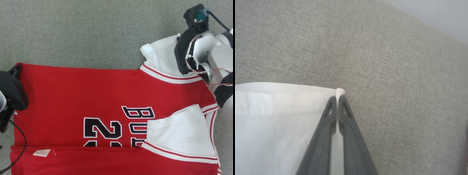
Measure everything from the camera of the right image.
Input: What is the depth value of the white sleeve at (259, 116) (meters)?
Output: ~0.080 meters
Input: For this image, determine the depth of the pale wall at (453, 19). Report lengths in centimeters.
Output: ~28.2 centimeters
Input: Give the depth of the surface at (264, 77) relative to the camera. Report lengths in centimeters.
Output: ~8.8 centimeters
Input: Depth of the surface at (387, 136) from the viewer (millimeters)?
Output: ~104 millimeters
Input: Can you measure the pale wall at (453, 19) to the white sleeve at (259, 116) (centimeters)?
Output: ~39.4 centimeters
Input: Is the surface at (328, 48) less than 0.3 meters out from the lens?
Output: yes
